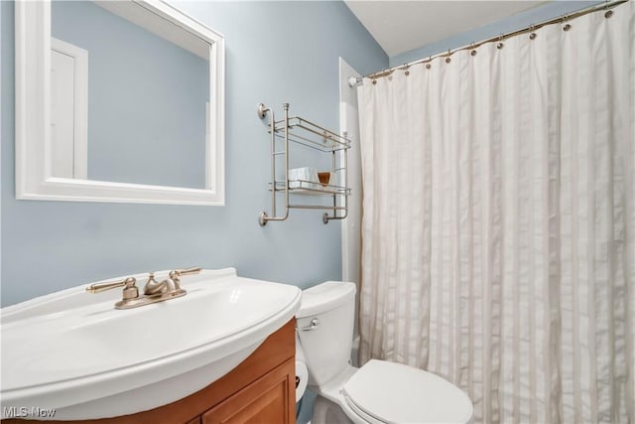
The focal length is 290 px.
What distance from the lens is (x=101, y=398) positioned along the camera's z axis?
15.5 inches

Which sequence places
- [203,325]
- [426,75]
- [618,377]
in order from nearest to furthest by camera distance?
[203,325], [618,377], [426,75]

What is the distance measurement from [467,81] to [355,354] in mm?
1680

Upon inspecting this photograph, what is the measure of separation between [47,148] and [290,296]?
665 mm

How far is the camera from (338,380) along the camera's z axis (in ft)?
4.41

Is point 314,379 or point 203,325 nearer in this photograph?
point 203,325

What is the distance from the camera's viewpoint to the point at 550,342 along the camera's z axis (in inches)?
51.0

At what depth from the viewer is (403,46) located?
7.30 ft

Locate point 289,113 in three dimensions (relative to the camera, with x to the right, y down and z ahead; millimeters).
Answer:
(-131, -455, 1346)

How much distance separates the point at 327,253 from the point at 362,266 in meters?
0.31

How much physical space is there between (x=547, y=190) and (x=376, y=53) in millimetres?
1511

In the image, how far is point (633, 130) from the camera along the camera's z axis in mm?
1166

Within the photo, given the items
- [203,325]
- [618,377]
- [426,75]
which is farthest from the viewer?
[426,75]

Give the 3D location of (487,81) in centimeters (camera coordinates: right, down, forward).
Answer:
(84, -64, 144)

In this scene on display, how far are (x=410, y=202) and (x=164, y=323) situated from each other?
1329 millimetres

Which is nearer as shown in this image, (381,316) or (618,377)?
(618,377)

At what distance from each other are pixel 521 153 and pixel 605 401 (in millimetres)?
1092

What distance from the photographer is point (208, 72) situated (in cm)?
100

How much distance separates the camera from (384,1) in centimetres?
175

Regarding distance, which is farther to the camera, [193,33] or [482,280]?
[482,280]

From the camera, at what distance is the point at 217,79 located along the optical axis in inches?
39.9

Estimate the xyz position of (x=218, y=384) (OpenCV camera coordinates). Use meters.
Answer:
(-0.20, 0.35, 0.59)

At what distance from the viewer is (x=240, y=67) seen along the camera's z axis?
43.9 inches
